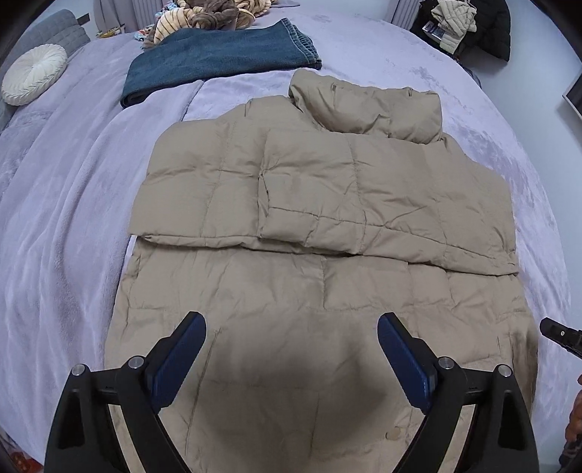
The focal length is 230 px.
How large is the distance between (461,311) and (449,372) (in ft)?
0.611

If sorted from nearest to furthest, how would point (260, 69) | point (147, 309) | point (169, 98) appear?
point (147, 309), point (169, 98), point (260, 69)

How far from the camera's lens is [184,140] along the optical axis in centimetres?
23.9

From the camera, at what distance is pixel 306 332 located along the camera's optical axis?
0.567 ft

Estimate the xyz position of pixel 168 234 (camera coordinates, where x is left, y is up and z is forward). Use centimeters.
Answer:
(11.5, 0.4, 19.6)

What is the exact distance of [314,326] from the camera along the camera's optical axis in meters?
0.175

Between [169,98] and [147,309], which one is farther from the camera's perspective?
[169,98]

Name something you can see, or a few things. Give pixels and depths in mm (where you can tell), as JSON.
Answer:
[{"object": "beige puffer jacket", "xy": [325, 204], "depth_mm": 219}, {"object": "lavender bed", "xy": [64, 238]}, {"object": "round white cushion", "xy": [34, 74]}]

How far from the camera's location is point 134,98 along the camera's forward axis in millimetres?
331

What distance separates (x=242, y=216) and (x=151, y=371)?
16.4 centimetres

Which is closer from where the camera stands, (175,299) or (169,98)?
(175,299)

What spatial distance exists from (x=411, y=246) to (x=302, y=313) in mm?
128

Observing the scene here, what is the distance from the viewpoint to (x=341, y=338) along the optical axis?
0.560 ft

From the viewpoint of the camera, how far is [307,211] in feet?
0.695

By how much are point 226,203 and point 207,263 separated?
0.194 ft

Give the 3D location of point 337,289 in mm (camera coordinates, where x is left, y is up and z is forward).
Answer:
(-40, -45, 193)

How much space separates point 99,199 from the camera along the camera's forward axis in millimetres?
234

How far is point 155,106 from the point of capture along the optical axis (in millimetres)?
314
